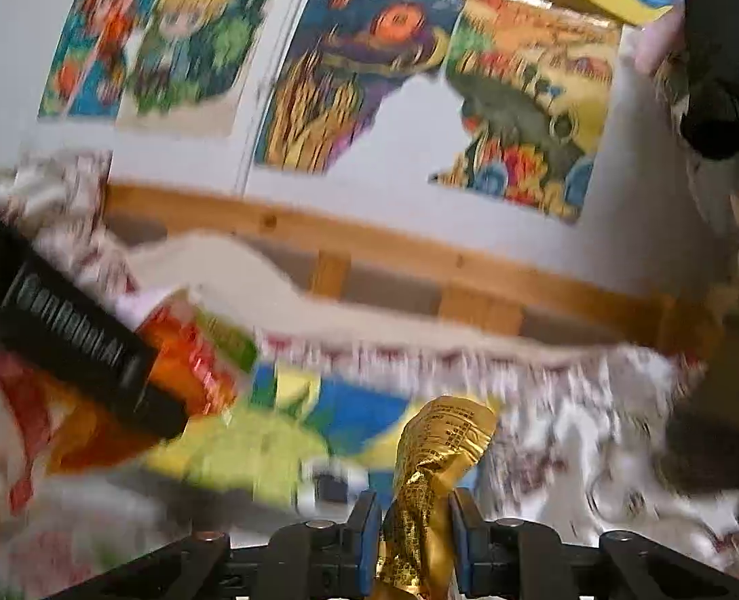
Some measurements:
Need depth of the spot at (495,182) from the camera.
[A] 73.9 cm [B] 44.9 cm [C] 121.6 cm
A
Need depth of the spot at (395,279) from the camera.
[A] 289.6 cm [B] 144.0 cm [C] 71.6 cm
C
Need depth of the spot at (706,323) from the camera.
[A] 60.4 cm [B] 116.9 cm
A
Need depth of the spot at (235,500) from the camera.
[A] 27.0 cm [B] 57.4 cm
A
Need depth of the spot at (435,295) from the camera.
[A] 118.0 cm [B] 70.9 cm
B
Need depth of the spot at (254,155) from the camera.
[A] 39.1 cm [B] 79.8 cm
B
